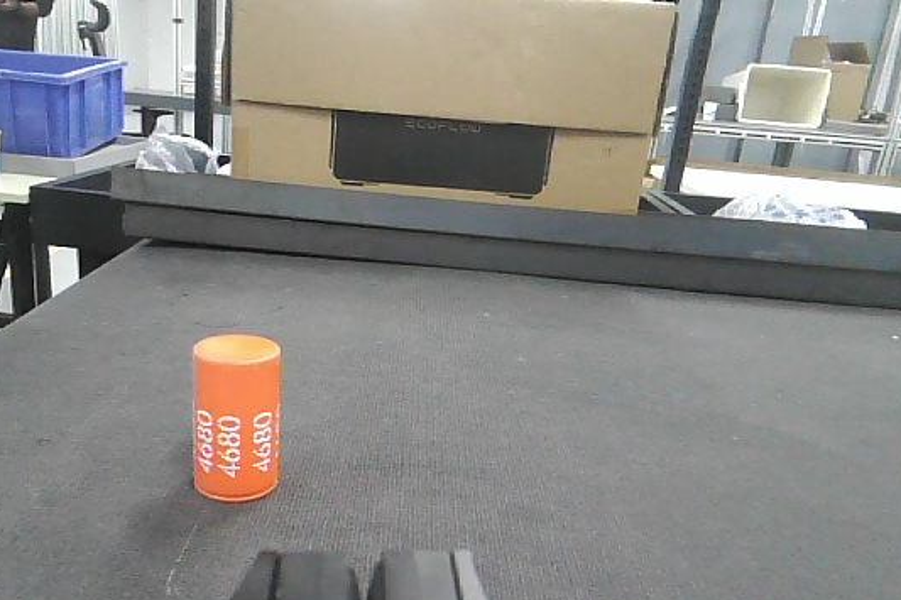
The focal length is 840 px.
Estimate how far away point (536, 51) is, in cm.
87.5
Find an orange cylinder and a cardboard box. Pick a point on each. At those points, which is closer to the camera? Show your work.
Orange cylinder: at (239, 420), depth: about 42.6 cm
Cardboard box: at (453, 102), depth: about 89.3 cm
Comparison: 42.6 < 89.3
Closer to the camera: orange cylinder
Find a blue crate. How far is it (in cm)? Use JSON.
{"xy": [14, 98], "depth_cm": 145.7}
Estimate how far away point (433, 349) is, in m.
0.69
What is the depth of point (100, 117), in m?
1.64
